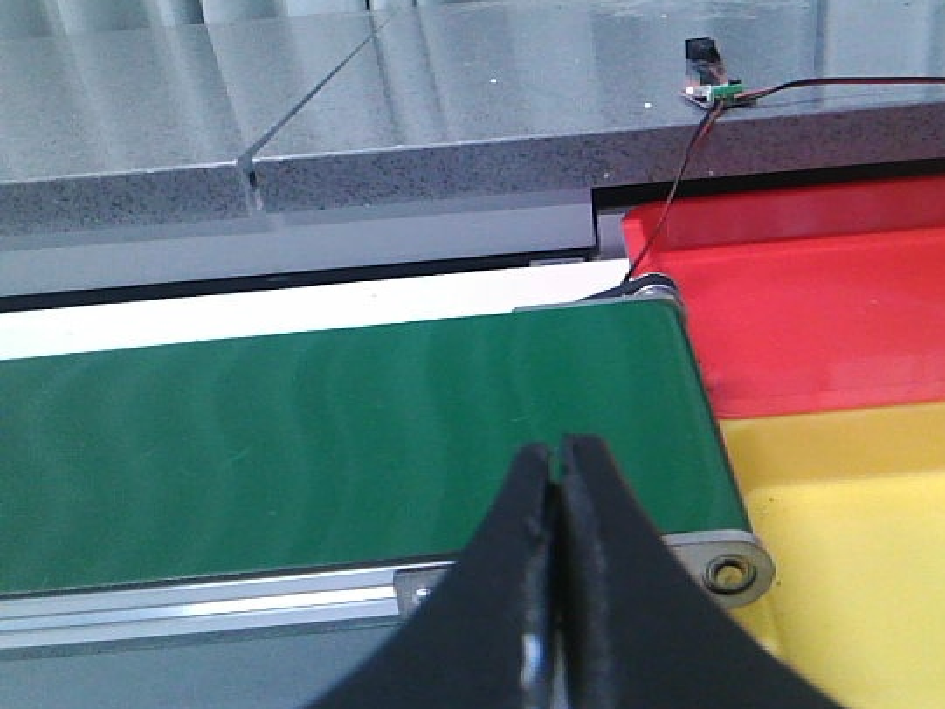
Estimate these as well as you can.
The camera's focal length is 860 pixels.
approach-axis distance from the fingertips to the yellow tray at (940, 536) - 18.6 cm.
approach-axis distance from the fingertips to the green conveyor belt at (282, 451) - 17.9 cm.
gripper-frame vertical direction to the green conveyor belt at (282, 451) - Down.
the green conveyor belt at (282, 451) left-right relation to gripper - Left.
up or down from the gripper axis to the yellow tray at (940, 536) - Down.
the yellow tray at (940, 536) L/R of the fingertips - Right.
